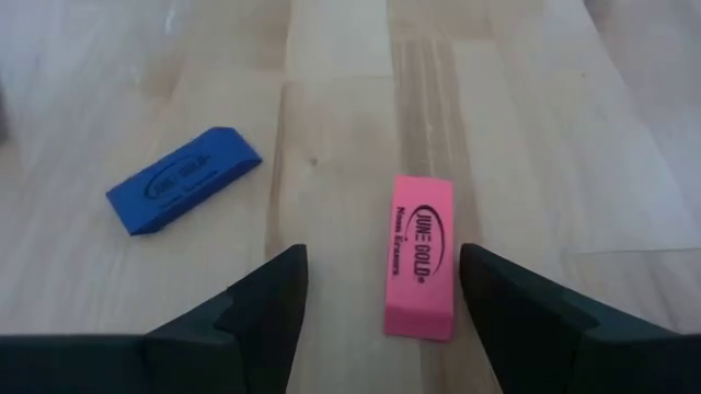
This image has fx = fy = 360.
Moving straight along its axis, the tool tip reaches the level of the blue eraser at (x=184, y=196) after 1.4 cm.
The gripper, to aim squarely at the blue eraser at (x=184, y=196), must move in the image up.
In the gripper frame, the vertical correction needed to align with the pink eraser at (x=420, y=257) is 0.5 cm up.
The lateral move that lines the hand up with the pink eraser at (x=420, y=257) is 0.9 cm right.
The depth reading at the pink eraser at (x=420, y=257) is 10.3 cm.
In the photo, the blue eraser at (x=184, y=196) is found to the left of the gripper.
